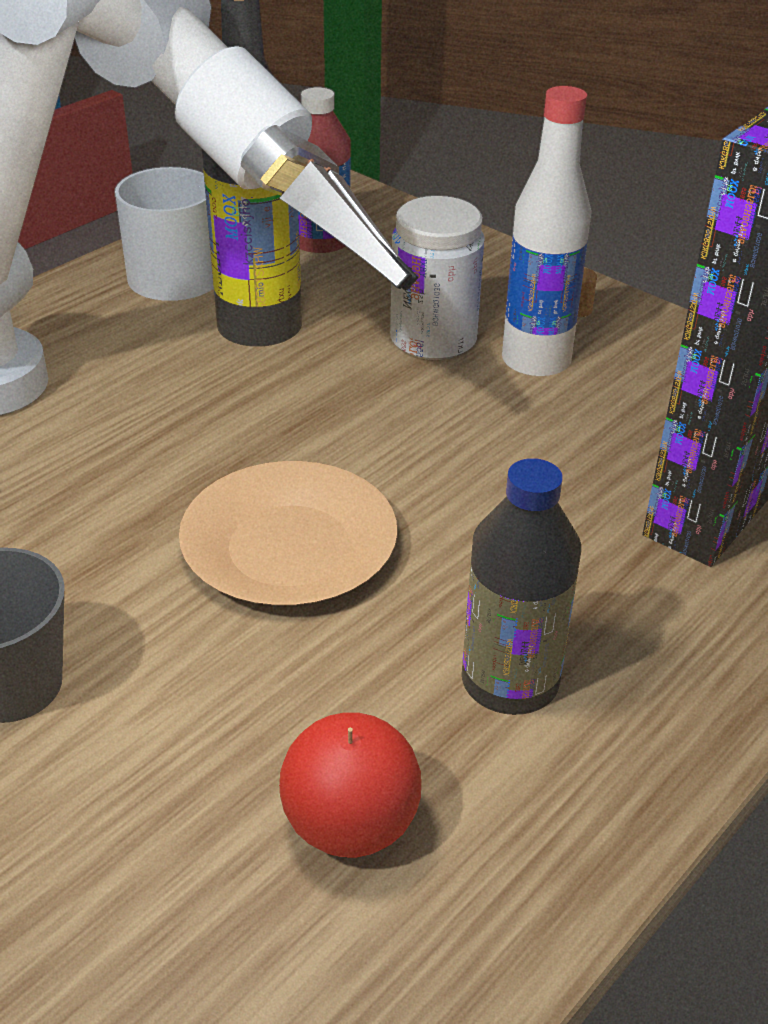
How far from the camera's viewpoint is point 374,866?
0.664 metres

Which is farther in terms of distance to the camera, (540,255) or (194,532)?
(540,255)

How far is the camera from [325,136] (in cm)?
111.9

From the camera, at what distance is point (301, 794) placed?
63.3 centimetres

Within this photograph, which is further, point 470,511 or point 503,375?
point 503,375

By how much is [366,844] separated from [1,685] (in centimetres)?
23.6

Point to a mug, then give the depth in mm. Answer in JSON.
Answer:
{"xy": [165, 236], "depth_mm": 1073}

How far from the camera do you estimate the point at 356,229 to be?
0.805 meters

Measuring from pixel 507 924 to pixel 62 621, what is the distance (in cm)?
30.9

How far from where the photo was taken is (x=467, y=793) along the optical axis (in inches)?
27.63

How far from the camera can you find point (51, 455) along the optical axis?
93.7 cm

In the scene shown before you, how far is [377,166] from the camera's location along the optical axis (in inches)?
128.25

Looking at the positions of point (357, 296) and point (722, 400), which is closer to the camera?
point (722, 400)

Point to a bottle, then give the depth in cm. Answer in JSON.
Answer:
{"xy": [549, 245], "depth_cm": 95.1}

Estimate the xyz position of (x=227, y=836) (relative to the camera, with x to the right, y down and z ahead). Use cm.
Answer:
(-8.7, 18.1, 67.7)

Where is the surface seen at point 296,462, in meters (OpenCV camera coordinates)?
(-0.065, -0.037, 0.903)

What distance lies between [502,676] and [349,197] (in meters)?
0.343

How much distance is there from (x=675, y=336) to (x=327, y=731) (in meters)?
0.588

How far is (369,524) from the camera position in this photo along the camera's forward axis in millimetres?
862
